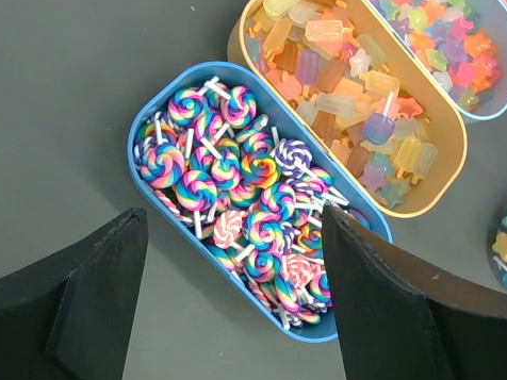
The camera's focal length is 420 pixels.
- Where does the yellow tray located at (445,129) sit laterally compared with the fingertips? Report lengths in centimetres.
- right 16.2 cm
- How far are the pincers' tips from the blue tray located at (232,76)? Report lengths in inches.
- 5.7 in
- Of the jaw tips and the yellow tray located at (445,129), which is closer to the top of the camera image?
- the yellow tray located at (445,129)
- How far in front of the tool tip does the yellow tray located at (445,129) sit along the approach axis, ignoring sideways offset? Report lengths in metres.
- 0.144 m
